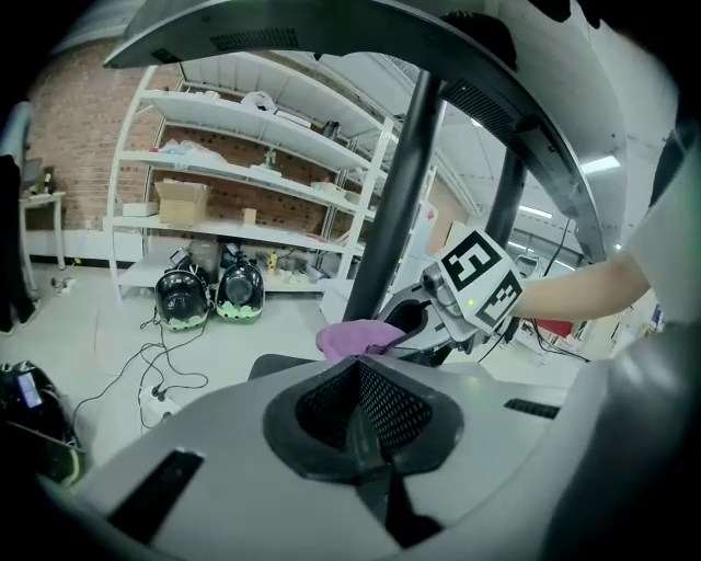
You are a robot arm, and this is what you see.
<question>Is pixel (379, 158) farther from the camera than the cloth @ (356, 336), or is it the other way around?</question>
<answer>pixel (379, 158)</answer>
<question>Is pixel (368, 381) farther from the camera than pixel (336, 182), or is it the other way around?</question>
<answer>pixel (336, 182)</answer>
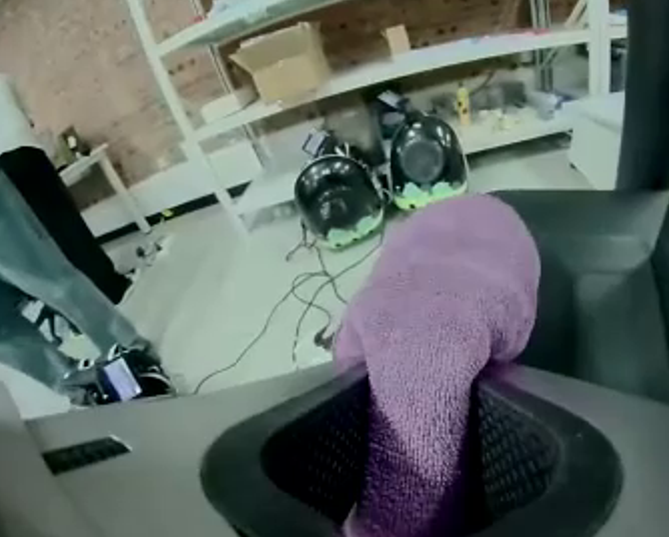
<question>Is pixel (473, 271) farther from the camera than pixel (529, 153), or is it the other way around?</question>
<answer>pixel (529, 153)</answer>
<question>Is pixel (439, 361) farther from the camera than pixel (295, 327), or is it the other way around?</question>
<answer>pixel (295, 327)</answer>
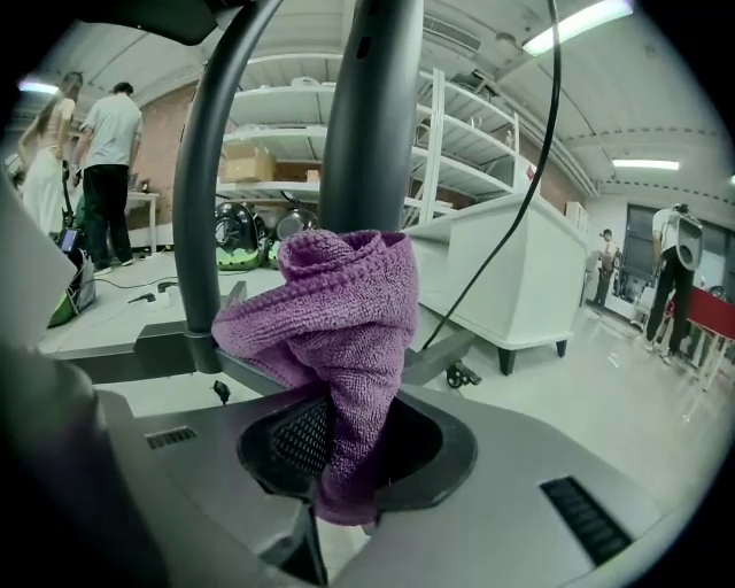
<question>Is pixel (368, 355) farther from the camera than pixel (273, 145), or is it the other way around?</question>
<answer>pixel (273, 145)</answer>
<question>Is pixel (255, 381) farther from the camera than pixel (456, 262), or is it the other way around?</question>
<answer>pixel (456, 262)</answer>
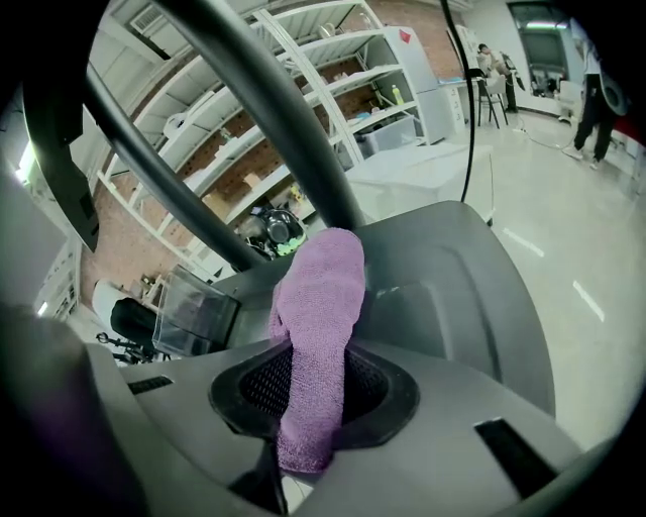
<question>Is the cloth @ (318, 324) farther from the camera than pixel (275, 219), or is it the other way around?</question>
<answer>pixel (275, 219)</answer>
<question>Is pixel (362, 238) farther from the camera than pixel (387, 282), or is it the other way around?</question>
<answer>pixel (362, 238)</answer>
